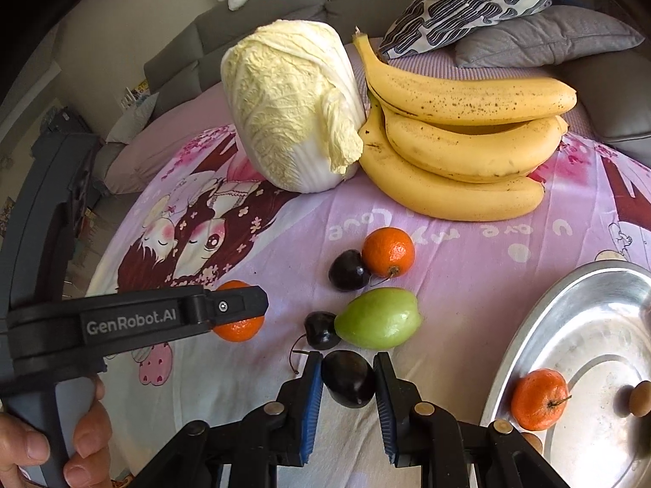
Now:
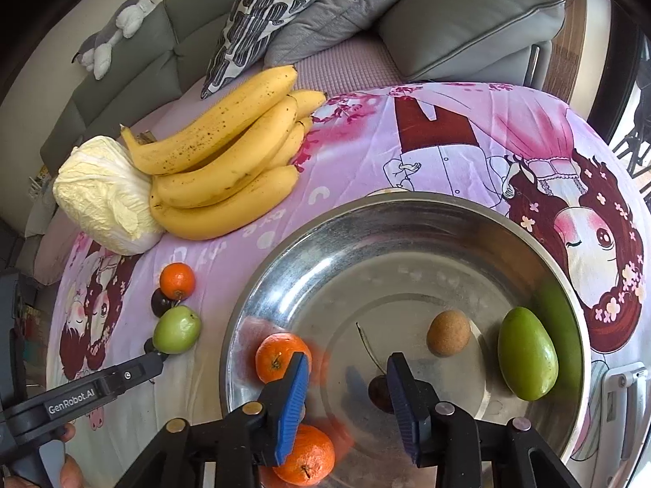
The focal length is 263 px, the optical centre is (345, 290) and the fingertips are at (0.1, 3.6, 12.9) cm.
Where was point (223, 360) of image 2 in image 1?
[497, 383]
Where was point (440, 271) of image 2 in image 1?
[641, 347]
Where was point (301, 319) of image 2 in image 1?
[550, 353]
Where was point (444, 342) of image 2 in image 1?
[644, 406]
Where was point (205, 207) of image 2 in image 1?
[449, 179]
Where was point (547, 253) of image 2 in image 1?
out of view
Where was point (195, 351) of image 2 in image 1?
[400, 352]
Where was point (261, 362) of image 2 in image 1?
[535, 397]
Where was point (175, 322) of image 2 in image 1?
[398, 312]
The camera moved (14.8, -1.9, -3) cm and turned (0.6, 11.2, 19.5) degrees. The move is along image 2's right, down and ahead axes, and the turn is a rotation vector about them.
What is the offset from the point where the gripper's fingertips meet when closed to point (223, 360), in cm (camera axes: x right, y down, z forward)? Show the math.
Match in image 1: (497, 383)
Lens distortion: too large to triangulate
Depth ≈ 15.5 cm
Right of the camera ≈ -8.0 cm
Down from the camera ≈ 4.6 cm
From the fingertips = (right, down, depth) − fingertips = (-8.0, 4.6, 15.5) − (0.1, 3.6, 12.9) = (-8.1, 1.0, 2.6) cm
Between the fingers? no
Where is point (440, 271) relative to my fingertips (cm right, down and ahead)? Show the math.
Match in image 1: (641, 347)
Lens distortion: too large to triangulate
Depth ≈ 17.5 cm
Right of the camera ≈ 6.7 cm
Down from the camera ≈ -1.3 cm
From the fingertips = (right, down, depth) − fingertips = (6.7, -1.3, 17.5) − (0.1, 3.6, 12.9) = (6.6, -4.9, 4.6) cm
Between the fingers? no
